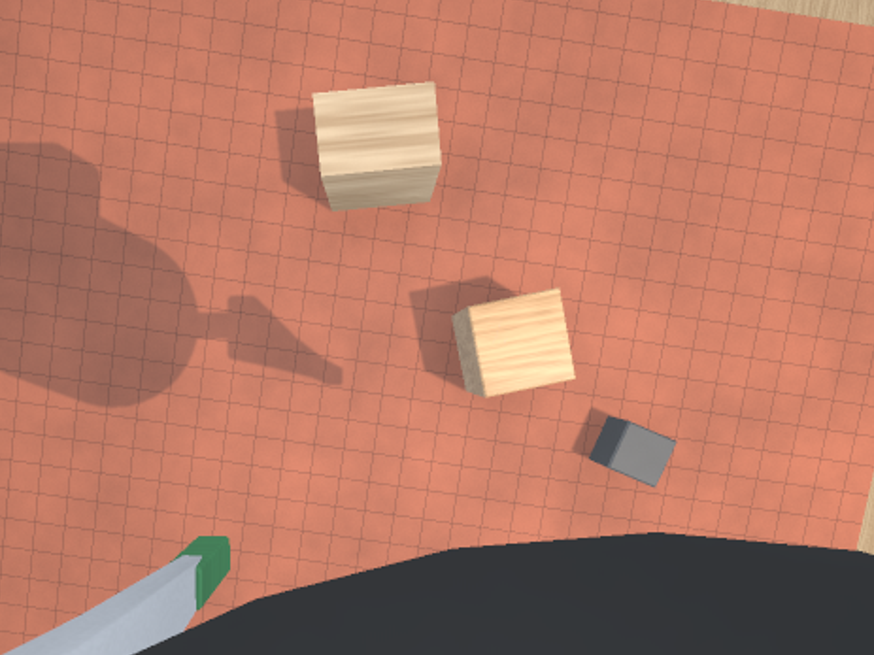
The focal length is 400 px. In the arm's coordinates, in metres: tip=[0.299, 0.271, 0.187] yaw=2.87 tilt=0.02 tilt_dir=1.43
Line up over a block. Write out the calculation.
Block: pixel (514, 344)
Where the gripper would land: (395, 441)
Error right in the image ≈ 0.056 m
Error up in the image ≈ 0.059 m
Image right, in the arm's axes = (cos(yaw), sin(yaw)) = (cos(2.87), sin(2.87)) = (-0.963, 0.268)
Image up, in the arm's axes = (-sin(yaw), cos(yaw)) = (-0.268, -0.963)
Move = error right × image right + error up × image up = 0.056 × (-0.963, 0.268) + 0.059 × (-0.268, -0.963) = (-0.070, -0.042) m
Goal = tip + move = (0.299, 0.271) + (-0.070, -0.042) = (0.229, 0.229) m
Distance to move = √((-0.070)² + (-0.042)²) = 0.082 m
Lined up before moving (within 0.02 m)? 0.082 ≥ 0.02, so no
